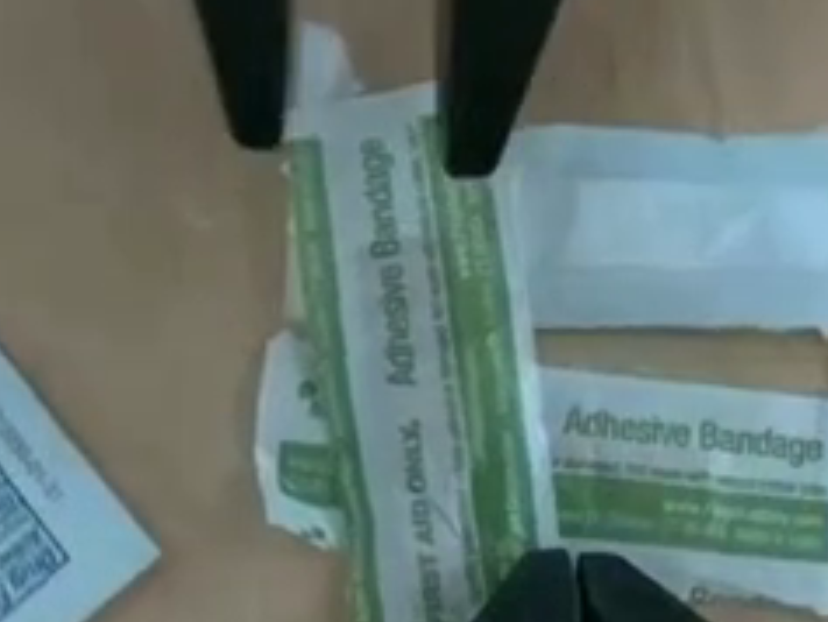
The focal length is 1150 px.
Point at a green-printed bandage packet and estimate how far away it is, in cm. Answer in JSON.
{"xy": [414, 305], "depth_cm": 11.6}
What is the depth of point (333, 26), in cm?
12.1
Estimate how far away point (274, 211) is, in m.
0.118
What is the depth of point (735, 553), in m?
0.111
